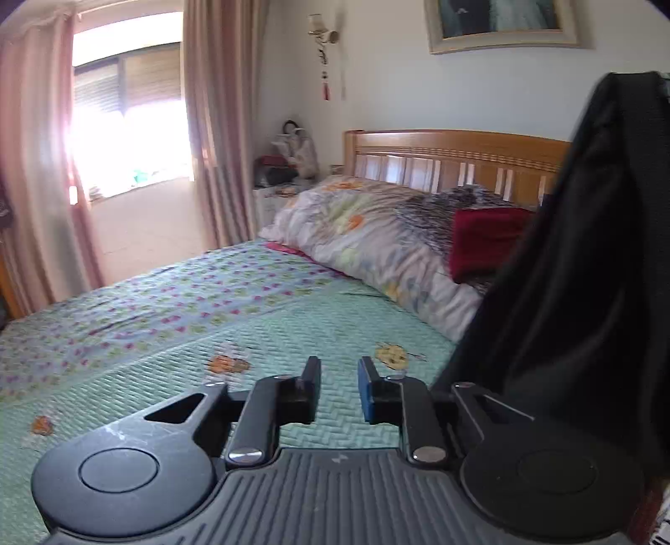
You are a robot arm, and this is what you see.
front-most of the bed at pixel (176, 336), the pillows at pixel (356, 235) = the bed
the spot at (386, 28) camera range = 119.7 cm
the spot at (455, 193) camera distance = 91.1 cm
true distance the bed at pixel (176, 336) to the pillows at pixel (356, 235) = 67.3 cm
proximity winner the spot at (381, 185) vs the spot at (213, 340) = the spot at (213, 340)
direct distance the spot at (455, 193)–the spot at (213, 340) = 86.2 cm
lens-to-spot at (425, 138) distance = 123.0 cm
